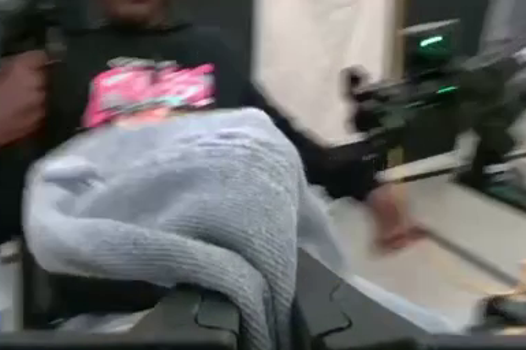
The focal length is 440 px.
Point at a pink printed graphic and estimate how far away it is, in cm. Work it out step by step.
Pixel: (150, 92)
Opposite edges: (89, 95), (214, 79)
Span in pixels = sqrt((214 - 89)^2 + (95 - 79)^2) = 126 px
True span ≈ 19.3 cm
Depth = focal length * true span / span in pixels = 440 * 19.3 / 126 = 67.4 cm
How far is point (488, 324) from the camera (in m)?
0.474
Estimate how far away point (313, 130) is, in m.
2.565
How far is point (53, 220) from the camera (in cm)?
9.8
